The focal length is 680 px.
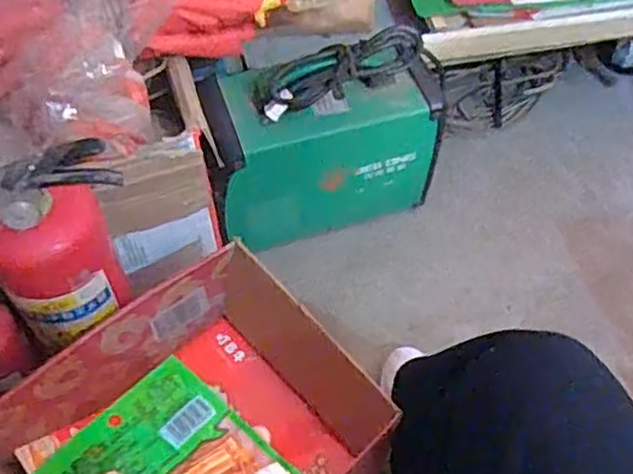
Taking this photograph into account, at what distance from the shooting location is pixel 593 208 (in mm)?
1165

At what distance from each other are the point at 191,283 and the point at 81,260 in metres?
0.160

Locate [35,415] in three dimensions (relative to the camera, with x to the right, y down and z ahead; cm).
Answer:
(-33.0, 21.0, 81.2)

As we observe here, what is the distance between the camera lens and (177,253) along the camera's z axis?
0.979 meters

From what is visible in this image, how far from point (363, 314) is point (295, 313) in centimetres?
28.6

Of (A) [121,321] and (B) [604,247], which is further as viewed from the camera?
(B) [604,247]

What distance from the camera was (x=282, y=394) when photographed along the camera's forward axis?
2.950ft

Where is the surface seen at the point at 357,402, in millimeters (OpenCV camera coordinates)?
(47, 189, 779)

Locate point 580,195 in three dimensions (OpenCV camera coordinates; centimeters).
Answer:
(46.7, -7.4, 118.8)

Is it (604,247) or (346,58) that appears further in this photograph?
(604,247)

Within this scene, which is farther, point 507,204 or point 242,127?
point 507,204

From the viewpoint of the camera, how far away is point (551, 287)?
1.070 meters

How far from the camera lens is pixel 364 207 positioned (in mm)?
1084

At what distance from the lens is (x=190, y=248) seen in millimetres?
979

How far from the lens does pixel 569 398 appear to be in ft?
1.697

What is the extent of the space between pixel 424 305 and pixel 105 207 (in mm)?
503

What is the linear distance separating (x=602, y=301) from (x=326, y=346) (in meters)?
0.519

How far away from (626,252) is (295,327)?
0.610 metres

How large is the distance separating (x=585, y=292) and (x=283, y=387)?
1.672 ft

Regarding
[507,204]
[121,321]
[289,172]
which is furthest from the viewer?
[507,204]

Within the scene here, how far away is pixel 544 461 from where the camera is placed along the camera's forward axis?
50.2 centimetres

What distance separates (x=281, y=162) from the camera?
101.6cm

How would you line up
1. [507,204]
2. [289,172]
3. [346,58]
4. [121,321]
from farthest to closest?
[507,204] > [289,172] > [346,58] > [121,321]
